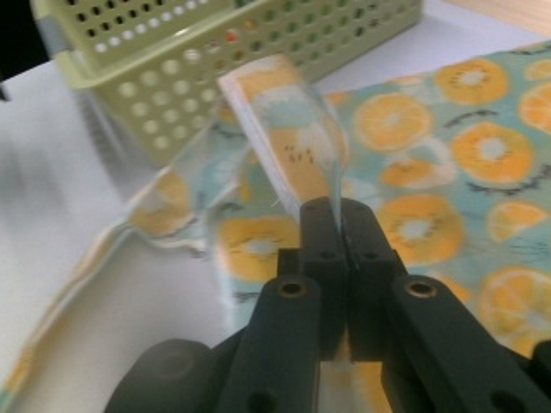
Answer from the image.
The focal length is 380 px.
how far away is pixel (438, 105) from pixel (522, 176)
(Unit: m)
They're about 0.066 m apart.
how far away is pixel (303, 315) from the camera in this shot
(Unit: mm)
Around 63 mm.
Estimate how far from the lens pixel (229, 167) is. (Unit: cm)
Roughly 24.4 cm.
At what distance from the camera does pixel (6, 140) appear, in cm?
It's roughly 35.8 cm from the lens.
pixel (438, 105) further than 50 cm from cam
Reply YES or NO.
NO
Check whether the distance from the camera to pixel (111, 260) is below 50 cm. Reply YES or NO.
YES
